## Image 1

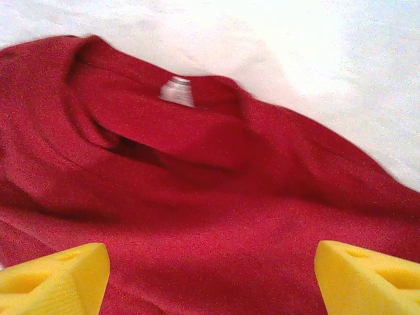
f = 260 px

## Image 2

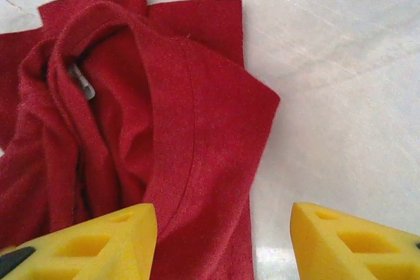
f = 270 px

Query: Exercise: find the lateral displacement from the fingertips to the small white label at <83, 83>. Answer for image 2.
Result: Left by 7.6 centimetres
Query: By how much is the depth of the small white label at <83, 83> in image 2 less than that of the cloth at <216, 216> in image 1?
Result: 5.1 centimetres
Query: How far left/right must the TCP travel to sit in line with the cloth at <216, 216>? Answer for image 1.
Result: Right by 0.6 centimetres
